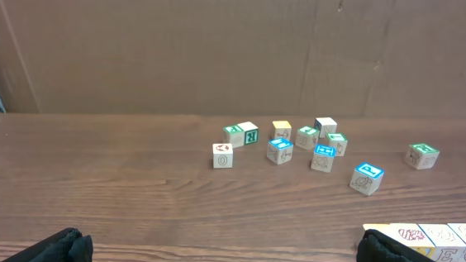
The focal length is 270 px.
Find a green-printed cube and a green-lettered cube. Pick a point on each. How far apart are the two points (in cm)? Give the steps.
Green-printed cube: pixel (338, 140), depth ≈ 44.8 cm
Green-lettered cube: pixel (422, 154), depth ≈ 41.3 cm
Offset in the image plane ≈ 11.8 cm
Depth offset = 44.8 - 41.3 = 3.5 cm
Distance = √(offset in the image plane² + depth offset²) = √(11.8² + 3.5²) = 12.3 cm
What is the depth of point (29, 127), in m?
0.572
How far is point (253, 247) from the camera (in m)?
0.298
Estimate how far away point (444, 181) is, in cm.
39.9
